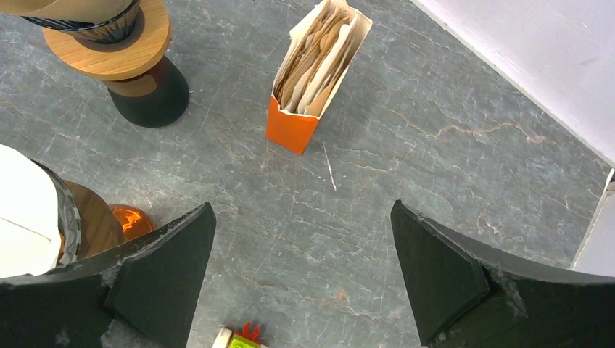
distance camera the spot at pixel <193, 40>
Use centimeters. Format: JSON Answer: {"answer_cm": 43.1}
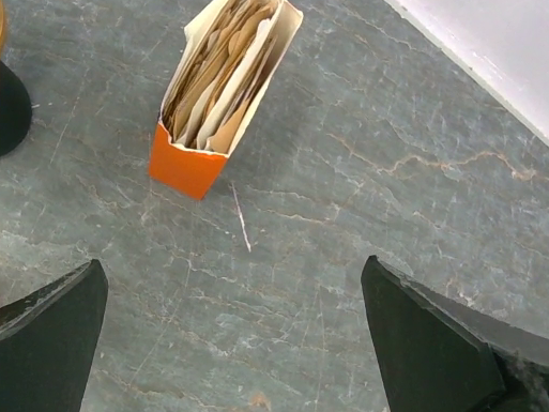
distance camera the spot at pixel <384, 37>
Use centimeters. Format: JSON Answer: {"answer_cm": 53.4}
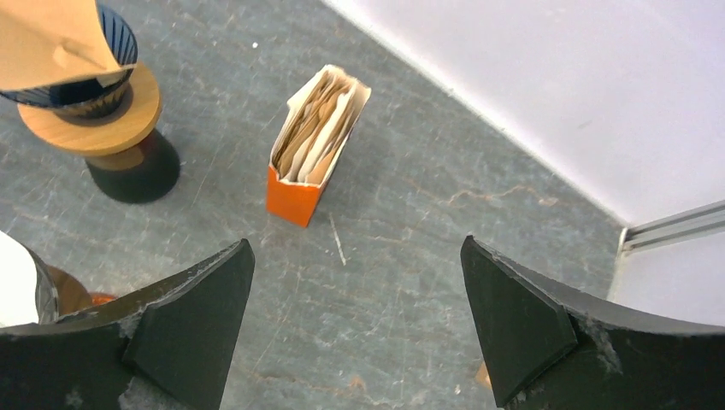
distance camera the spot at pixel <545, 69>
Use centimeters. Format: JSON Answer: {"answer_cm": 50.9}
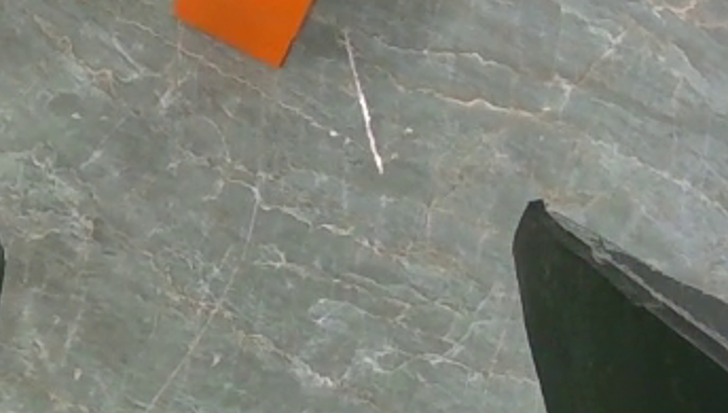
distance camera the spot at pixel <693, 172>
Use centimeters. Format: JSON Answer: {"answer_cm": 45.4}
